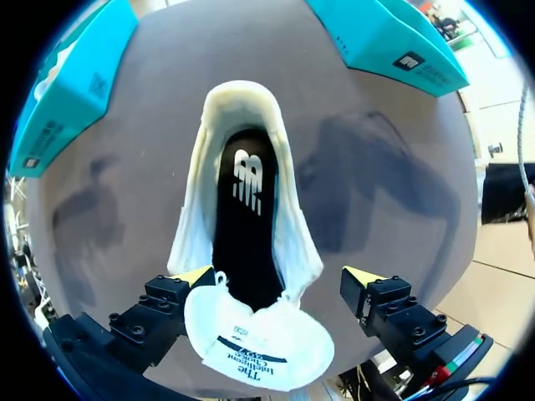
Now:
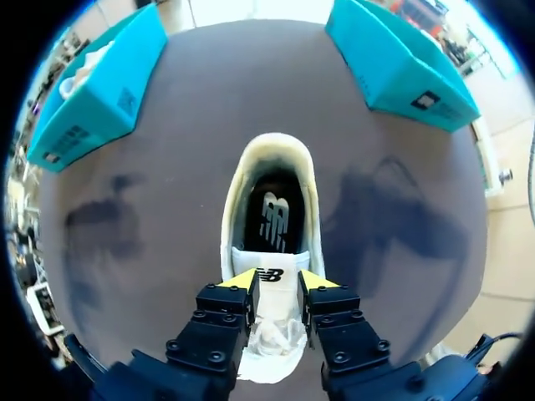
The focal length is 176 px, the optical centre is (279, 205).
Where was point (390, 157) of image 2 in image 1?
[372, 112]
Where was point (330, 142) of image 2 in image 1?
[306, 97]
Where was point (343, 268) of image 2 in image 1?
[328, 223]
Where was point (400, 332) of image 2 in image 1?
hidden
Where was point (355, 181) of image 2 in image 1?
[335, 135]
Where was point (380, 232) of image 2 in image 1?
[366, 187]
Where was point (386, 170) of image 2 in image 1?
[368, 125]
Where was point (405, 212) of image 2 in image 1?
[391, 167]
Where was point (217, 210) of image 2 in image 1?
hidden
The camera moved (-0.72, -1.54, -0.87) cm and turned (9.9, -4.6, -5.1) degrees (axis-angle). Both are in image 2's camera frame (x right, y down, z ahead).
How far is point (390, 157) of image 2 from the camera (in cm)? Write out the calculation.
Match in image 1: (372, 112)
Lens distortion: too large to triangulate
Depth ≈ 24.7 cm
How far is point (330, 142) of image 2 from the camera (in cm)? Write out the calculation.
Match in image 1: (306, 97)
Lens distortion: too large to triangulate
Depth ≈ 23.4 cm
